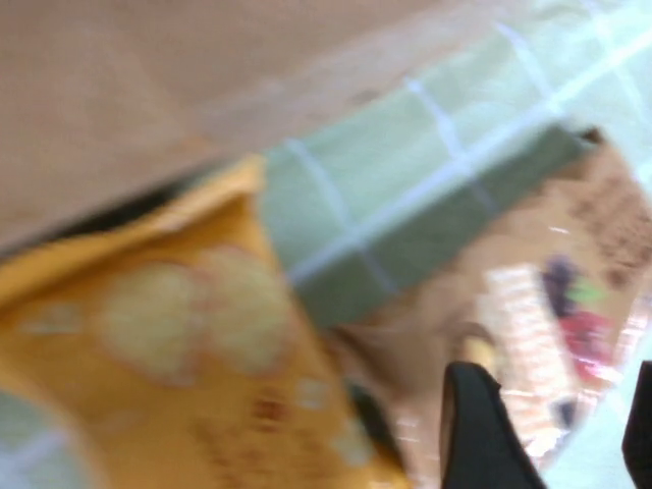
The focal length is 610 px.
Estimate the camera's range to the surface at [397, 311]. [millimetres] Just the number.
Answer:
159
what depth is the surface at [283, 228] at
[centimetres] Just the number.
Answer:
17.1
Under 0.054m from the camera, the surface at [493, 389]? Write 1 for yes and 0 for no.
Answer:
0
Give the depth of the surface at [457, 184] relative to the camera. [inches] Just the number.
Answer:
8.1
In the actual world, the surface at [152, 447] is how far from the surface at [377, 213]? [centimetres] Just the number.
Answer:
10.6
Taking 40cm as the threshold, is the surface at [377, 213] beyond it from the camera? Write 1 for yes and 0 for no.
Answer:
0
